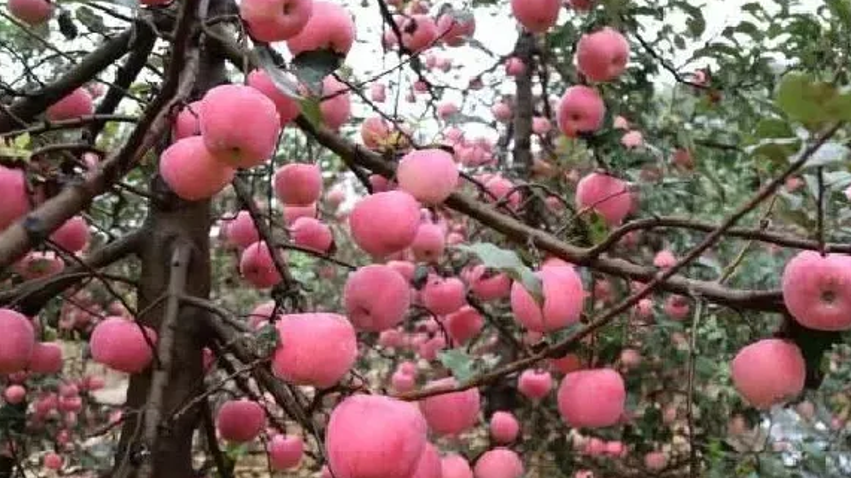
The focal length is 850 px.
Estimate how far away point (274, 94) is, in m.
1.153
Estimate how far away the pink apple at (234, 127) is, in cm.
90.7
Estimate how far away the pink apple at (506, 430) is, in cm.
207.0
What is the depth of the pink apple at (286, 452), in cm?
184.0
